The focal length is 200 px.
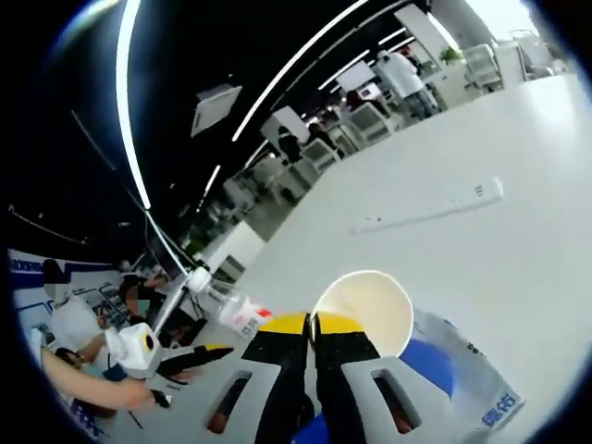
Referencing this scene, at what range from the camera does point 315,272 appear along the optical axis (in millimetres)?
386

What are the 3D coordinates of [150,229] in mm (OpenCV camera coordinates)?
(-544, 14, 517)

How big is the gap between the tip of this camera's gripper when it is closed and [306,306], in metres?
0.210

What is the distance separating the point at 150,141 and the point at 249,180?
120.27 inches

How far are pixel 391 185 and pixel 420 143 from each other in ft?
0.727

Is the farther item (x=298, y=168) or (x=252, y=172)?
(x=252, y=172)

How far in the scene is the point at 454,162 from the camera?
0.312 m

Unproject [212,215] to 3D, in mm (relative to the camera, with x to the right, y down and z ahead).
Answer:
(-2479, -256, 4678)

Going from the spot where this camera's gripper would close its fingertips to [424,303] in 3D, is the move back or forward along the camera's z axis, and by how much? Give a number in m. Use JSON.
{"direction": "forward", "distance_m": 0.052}

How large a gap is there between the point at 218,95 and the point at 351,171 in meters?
2.826

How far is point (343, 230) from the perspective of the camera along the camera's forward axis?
1.445 feet

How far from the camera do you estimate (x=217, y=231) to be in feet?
15.306

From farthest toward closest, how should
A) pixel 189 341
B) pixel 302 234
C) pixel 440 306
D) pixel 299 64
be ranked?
pixel 299 64, pixel 189 341, pixel 302 234, pixel 440 306

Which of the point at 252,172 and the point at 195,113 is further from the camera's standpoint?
the point at 252,172

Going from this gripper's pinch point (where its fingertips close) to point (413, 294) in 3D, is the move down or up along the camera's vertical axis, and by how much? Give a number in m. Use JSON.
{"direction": "down", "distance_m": 0.028}

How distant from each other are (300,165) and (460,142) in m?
3.269

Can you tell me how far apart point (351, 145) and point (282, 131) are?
1.321 meters

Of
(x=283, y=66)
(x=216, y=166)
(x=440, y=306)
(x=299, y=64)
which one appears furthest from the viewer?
(x=216, y=166)

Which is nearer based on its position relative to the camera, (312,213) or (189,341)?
(312,213)

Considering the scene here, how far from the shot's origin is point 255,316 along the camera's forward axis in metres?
0.213

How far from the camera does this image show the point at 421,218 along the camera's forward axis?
0.935 feet

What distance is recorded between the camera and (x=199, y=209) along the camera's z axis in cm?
452.8

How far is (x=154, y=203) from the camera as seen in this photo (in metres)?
3.888

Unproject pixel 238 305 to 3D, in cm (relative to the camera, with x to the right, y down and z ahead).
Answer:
(-8.2, 9.5, 20.8)

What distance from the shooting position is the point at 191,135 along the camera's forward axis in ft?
9.149

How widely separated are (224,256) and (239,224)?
1.339 ft

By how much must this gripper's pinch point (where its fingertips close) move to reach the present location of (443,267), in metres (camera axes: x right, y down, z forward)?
(0.155, -0.004, 0.066)
